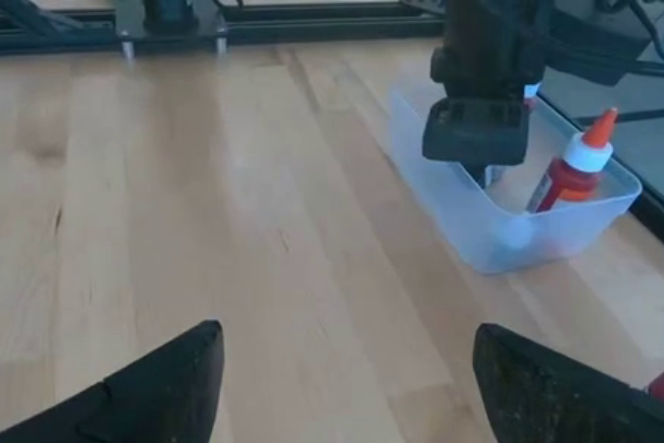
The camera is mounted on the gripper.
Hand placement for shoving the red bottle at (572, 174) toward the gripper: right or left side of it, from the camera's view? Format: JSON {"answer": "right"}
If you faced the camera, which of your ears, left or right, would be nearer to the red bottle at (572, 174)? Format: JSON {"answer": "left"}
